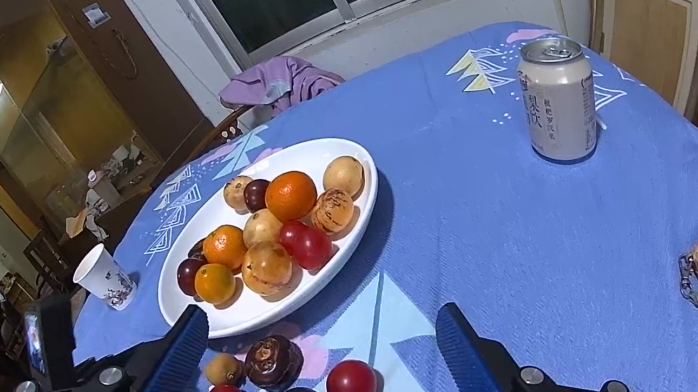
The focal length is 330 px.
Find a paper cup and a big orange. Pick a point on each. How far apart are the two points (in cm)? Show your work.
Paper cup: pixel (100, 276), depth ~ 37.8 cm
Big orange: pixel (289, 195), depth ~ 28.0 cm
Difference across the image ~ 29.4 cm
Depth difference = 37.8 - 28.0 = 9.8 cm
Distance = sqrt(difference across the image**2 + depth difference**2) = sqrt(29.4**2 + 9.8**2) = 31.0 cm
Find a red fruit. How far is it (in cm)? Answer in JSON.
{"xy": [353, 383], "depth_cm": 16.7}
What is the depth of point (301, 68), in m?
1.049
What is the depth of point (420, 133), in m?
0.350
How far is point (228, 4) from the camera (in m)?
1.265
